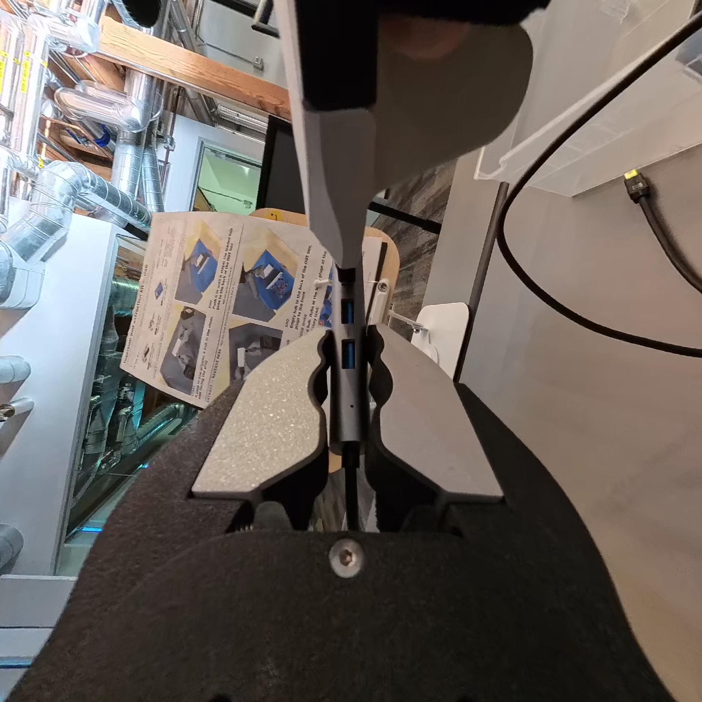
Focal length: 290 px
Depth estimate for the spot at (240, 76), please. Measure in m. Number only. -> 2.36
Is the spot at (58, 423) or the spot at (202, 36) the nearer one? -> spot at (58, 423)
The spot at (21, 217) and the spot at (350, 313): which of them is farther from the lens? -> spot at (21, 217)
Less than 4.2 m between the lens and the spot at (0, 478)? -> Yes.
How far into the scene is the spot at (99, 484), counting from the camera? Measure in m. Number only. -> 3.98
